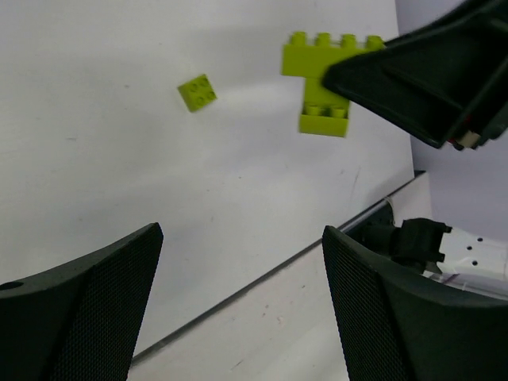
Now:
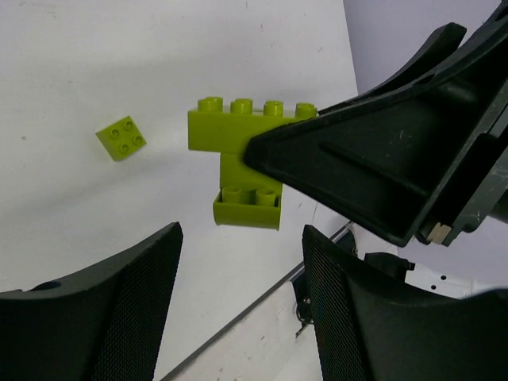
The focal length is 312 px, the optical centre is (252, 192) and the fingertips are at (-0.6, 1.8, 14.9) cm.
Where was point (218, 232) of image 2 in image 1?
[269, 185]
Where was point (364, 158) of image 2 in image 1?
[417, 80]
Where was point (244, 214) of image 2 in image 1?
[321, 123]
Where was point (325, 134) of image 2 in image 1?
[388, 62]
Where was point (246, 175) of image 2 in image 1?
[323, 94]
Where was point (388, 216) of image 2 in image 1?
[430, 125]
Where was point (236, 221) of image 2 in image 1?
[314, 129]
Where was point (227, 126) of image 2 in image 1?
[311, 56]
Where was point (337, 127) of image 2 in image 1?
[398, 56]
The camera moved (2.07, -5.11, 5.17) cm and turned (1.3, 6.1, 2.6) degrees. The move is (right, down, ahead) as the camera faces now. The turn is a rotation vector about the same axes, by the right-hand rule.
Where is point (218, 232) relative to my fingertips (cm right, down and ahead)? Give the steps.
Match in image 1: (269, 185)
Lens distortion: small
Without the rotation = (269, 185) rotated by (-1.3, -6.1, -2.6) degrees = (236, 192)
Shift in y = 192 - 232 = -40 px
Pixels from centre = 192 - 192 = 0 px
Depth = (focal length * move down - pixels from centre * move ahead) / shift = (312 * (-5.11) - 0 * 5.17) / (-40) = (-1594.32 - 0) / (-40) = -1594.32 / (-40) = 39.9 cm
Right of the camera = (x - centre x) * depth / focal length = (218 - 252) * 39.9 / 312 = -4.3 cm
Down from the camera = (y - centre y) * depth / focal length = (232 - 192) * 39.9 / 312 = 5.1 cm
Offset = (right, down, depth) - fingertips = (-4.3, 5.1, 39.9) - (-0.6, 1.8, 14.9) = (-3.7, 3.3, 25.0) cm
Would closing now pinch that exact spot? no
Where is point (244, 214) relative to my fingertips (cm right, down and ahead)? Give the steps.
Match in image 1: (321, 123)
Lens distortion: small
Without the rotation = (321, 123) rotated by (-1.3, -6.1, -2.6) degrees = (284, 129)
Shift in y = 129 - 214 = -85 px
Pixels from centre = 129 - 192 = -63 px
Depth = (focal length * move down - pixels from centre * move ahead) / shift = (312 * (-5.11) - (-63) * 5.17) / (-85) = (-1594.32 - (-325.71)) / (-85) = -1268.61 / (-85) = 14.9 cm
Right of the camera = (x - centre x) * depth / focal length = (244 - 252) * 14.9 / 312 = -0.4 cm
Down from the camera = (y - centre y) * depth / focal length = (214 - 192) * 14.9 / 312 = 1.1 cm
Offset = (right, down, depth) - fingertips = (-0.4, 1.1, 14.9) - (-0.6, 1.8, 14.9) = (0.2, -0.7, 0.0) cm
Would closing now pinch that exact spot? yes
